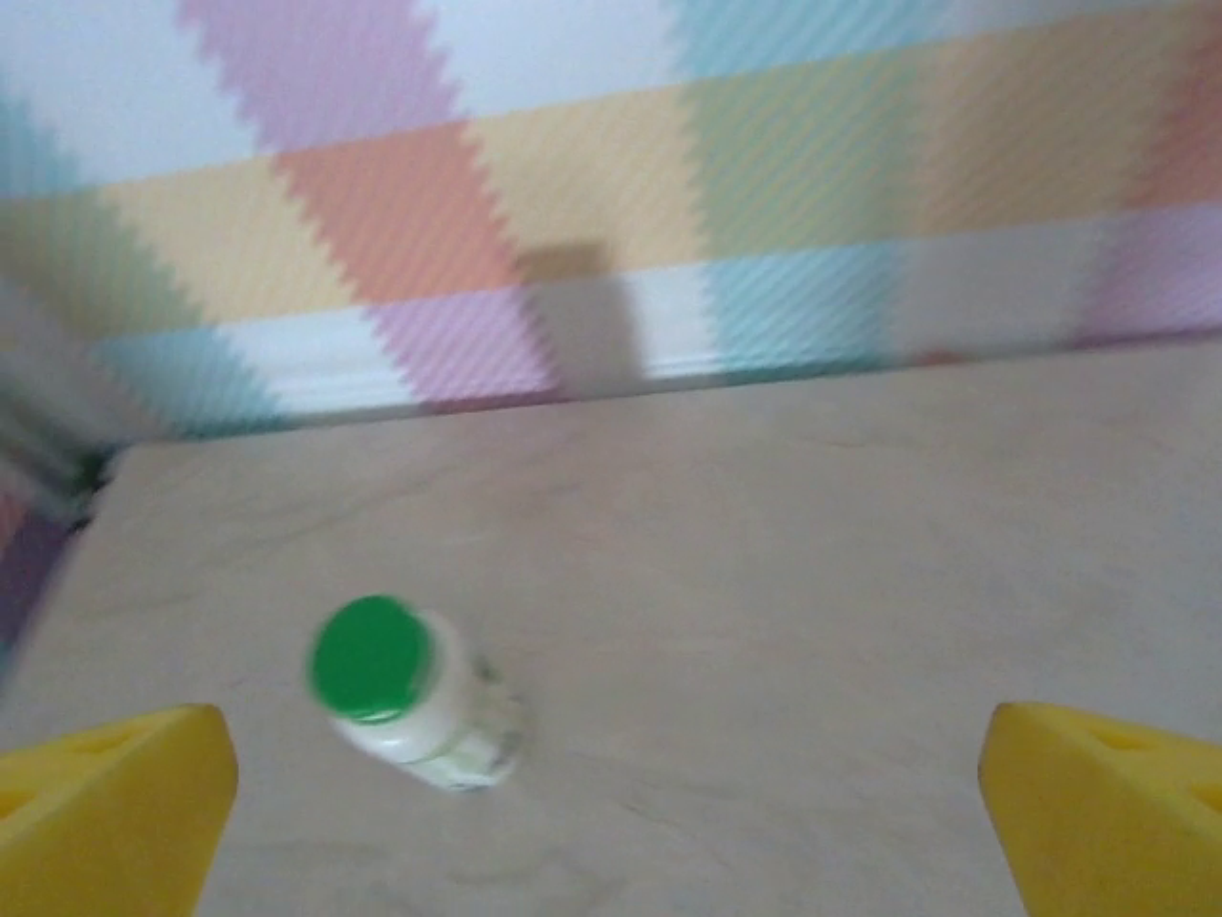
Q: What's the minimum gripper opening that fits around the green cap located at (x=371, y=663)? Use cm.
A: 4.0
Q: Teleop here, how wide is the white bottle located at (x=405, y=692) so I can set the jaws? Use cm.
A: 4.8
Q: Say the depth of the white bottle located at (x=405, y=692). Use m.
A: 0.235
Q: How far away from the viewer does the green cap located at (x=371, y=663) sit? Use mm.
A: 239
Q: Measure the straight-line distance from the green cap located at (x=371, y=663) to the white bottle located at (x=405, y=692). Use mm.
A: 15
